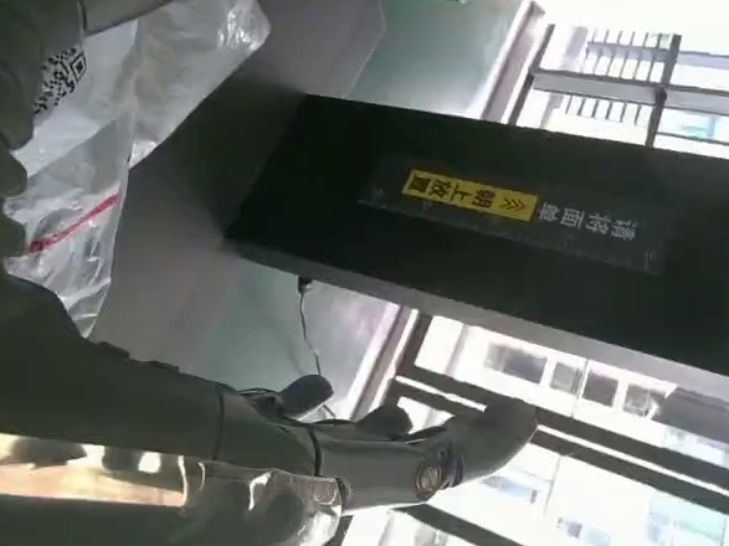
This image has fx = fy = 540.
Prompt: How much distance separates the camera from the post at (614,264)?
Response: 30.5cm

Prompt: Measure how much further back the surface at (391,61) is relative to the surface at (441,215).
Response: 20.8cm

Prompt: I want to know how far the surface at (323,267) is from the post at (614,264).
Response: 18.3cm

Prompt: The surface at (393,142) or the surface at (538,305), farther from camera?
Response: the surface at (393,142)

Prompt: How far from the camera would you say the surface at (657,165) is?
Response: 32.5cm

